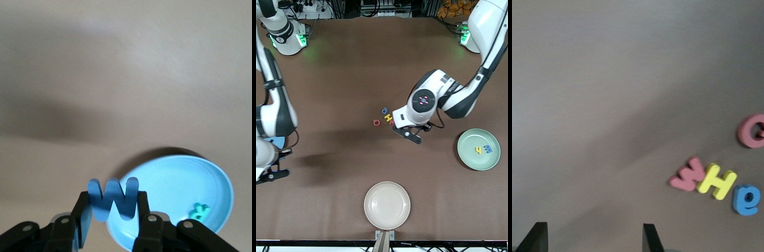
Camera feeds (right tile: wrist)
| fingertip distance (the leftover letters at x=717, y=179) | 14.6 cm |
